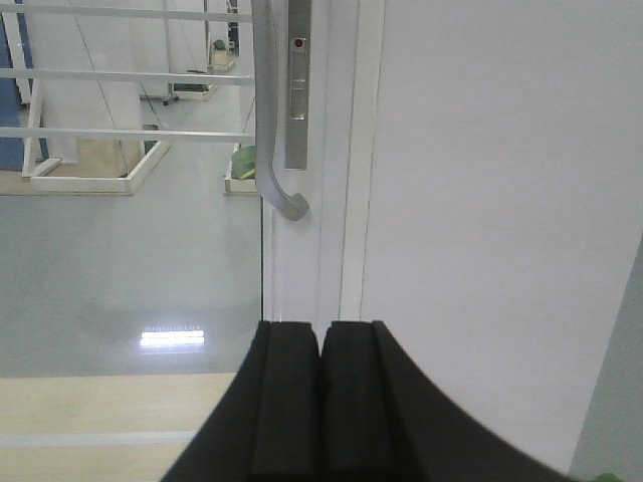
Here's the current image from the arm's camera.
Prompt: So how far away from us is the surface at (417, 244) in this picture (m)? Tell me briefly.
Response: Seen from the camera, the surface at (417, 244) lies at a depth of 0.676 metres.

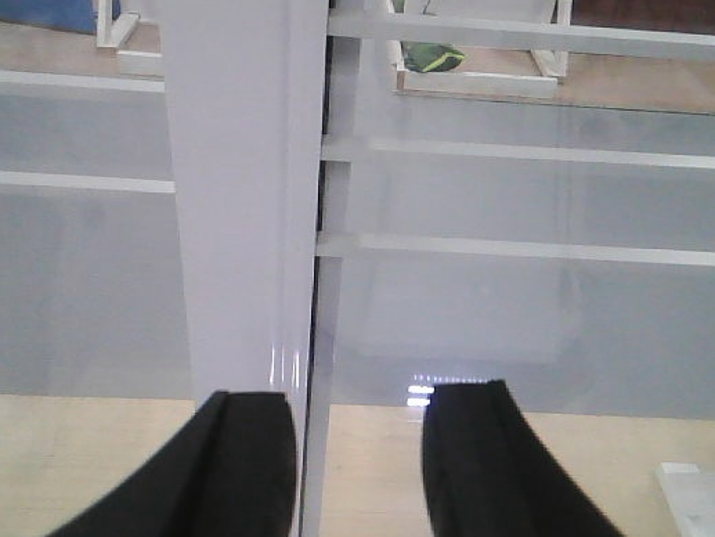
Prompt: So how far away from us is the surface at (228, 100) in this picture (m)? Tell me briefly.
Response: Seen from the camera, the surface at (228, 100) lies at a depth of 0.343 metres.

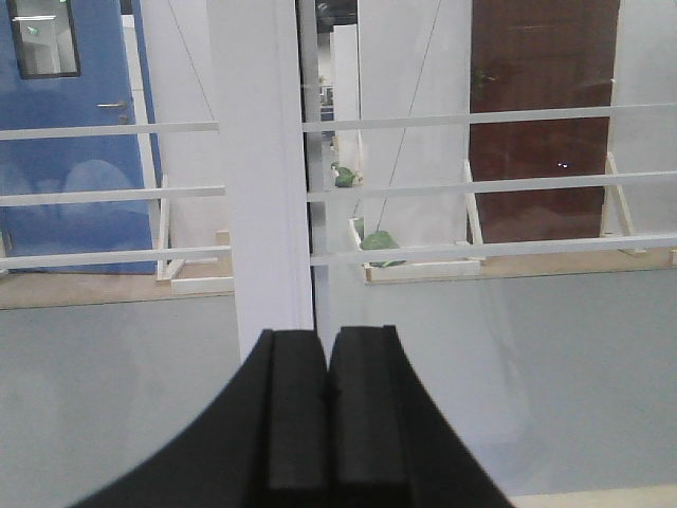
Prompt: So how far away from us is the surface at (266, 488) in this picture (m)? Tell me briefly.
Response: Seen from the camera, the surface at (266, 488) lies at a depth of 0.072 metres.

